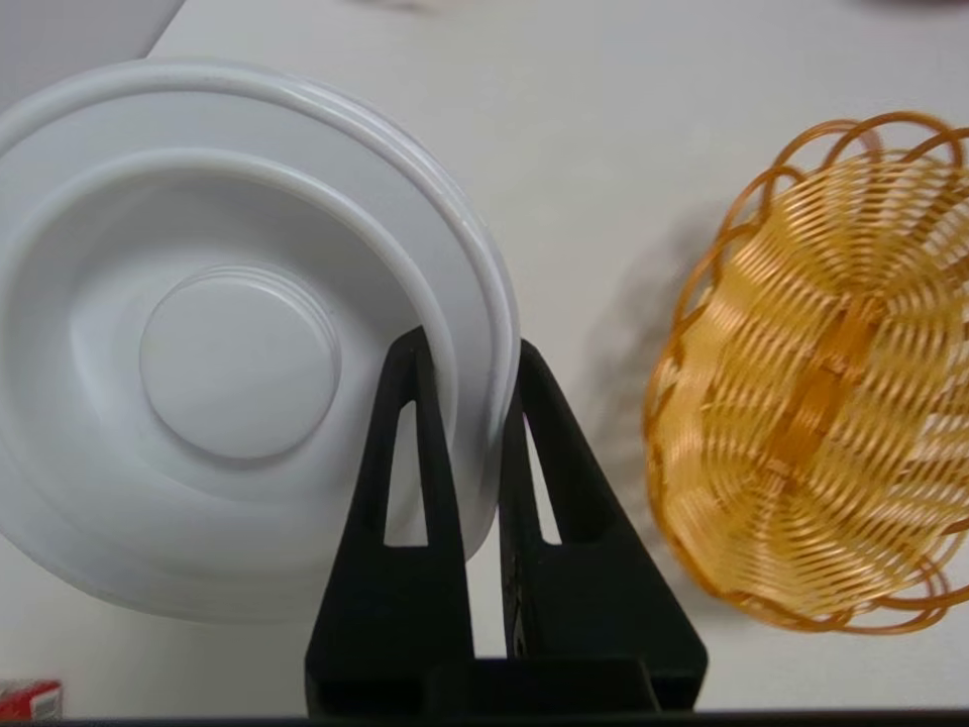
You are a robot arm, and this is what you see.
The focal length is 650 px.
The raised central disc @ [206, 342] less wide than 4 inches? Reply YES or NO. YES
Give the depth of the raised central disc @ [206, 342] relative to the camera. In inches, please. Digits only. 7.0
